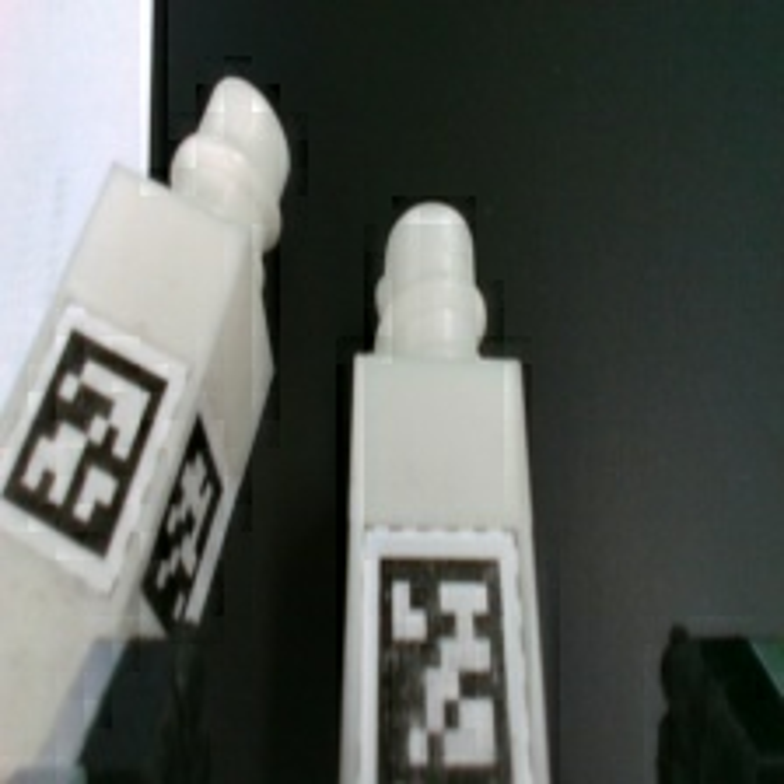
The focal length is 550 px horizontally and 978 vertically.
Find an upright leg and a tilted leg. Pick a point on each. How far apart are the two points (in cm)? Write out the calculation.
Upright leg: pixel (439, 526), depth ≈ 9.2 cm
Tilted leg: pixel (141, 386), depth ≈ 9.6 cm
Gap across the image ≈ 5.3 cm
Depth gap = 9.6 − 9.2 = 0.4 cm
Straight-line distance = √(gap across the image² + depth gap²) = √(5.3² + 0.4²) = 5.3 cm
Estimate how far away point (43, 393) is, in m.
0.095
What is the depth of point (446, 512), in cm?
9.2
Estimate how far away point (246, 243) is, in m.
0.107
